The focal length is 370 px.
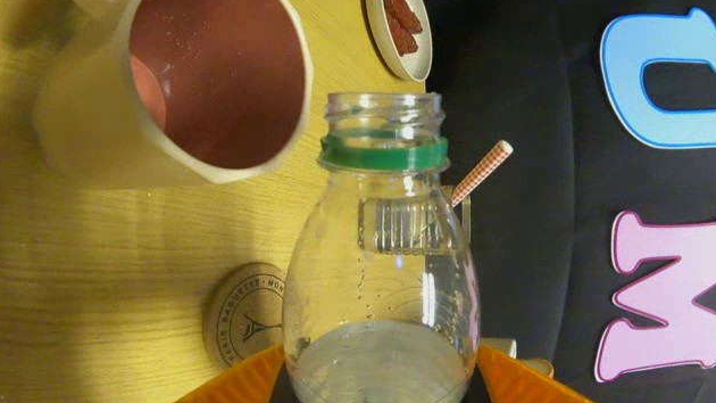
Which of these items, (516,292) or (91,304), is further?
(516,292)

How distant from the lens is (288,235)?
0.29 m

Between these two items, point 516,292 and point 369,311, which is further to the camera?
point 516,292

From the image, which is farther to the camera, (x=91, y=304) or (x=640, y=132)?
(x=640, y=132)

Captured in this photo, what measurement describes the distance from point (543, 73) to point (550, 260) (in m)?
0.37

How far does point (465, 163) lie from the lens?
0.62 metres

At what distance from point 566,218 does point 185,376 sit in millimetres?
571

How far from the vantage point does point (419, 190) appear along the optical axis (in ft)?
0.29

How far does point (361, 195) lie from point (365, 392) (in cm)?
6.0

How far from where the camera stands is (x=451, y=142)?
638 millimetres

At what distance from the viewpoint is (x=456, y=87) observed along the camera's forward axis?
0.64 meters

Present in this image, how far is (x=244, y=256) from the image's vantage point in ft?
0.81

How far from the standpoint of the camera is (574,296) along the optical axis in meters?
0.52

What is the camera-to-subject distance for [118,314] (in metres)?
0.16

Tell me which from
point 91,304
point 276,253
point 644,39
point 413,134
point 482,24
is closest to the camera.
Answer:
point 413,134

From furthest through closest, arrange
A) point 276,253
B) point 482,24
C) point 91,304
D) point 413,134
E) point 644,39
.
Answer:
point 482,24
point 644,39
point 276,253
point 91,304
point 413,134

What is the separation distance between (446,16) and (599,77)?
0.34 m

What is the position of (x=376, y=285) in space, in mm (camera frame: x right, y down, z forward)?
(4, 23, 86)

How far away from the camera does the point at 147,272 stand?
177 millimetres

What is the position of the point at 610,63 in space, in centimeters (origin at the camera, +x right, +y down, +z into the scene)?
(43.7, -27.6, 49.7)

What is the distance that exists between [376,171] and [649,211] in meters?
0.60

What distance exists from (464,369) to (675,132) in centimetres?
63.4

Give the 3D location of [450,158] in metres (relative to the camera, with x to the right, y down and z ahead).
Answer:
(0.163, -0.086, 0.639)
